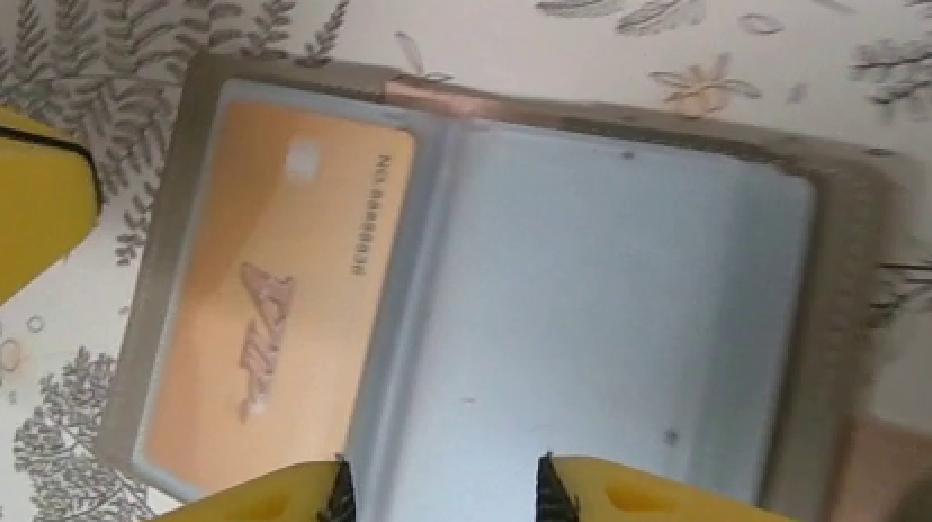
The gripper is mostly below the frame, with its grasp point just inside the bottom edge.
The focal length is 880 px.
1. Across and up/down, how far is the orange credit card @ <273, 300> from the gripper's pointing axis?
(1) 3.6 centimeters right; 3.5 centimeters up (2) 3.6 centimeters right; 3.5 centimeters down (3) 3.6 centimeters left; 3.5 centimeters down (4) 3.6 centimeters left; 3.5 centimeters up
(3)
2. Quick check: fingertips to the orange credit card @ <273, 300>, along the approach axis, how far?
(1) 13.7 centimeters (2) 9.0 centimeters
(2)
